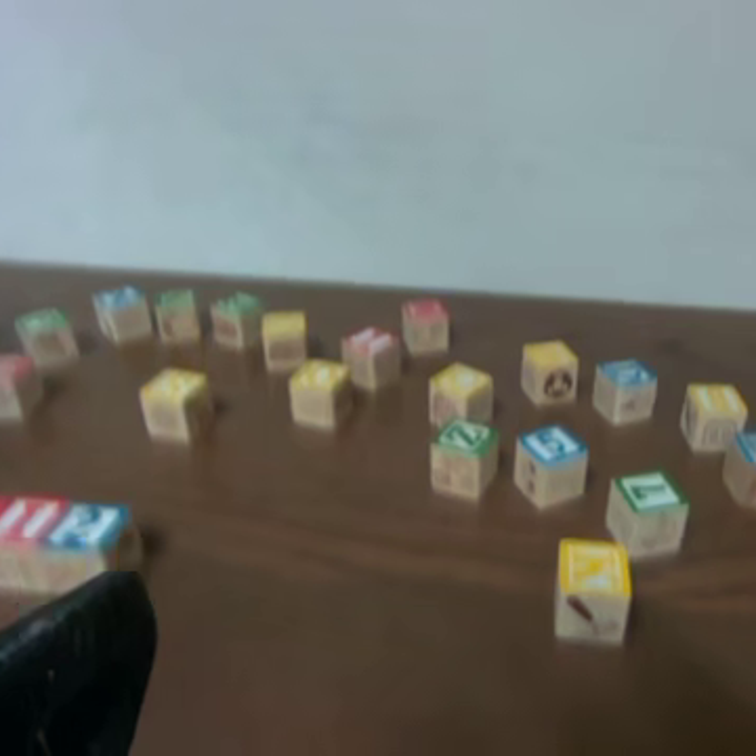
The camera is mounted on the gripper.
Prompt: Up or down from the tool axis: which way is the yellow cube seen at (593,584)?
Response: down

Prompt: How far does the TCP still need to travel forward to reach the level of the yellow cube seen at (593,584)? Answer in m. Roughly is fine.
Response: 0.16

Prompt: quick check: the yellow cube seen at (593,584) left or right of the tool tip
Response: right

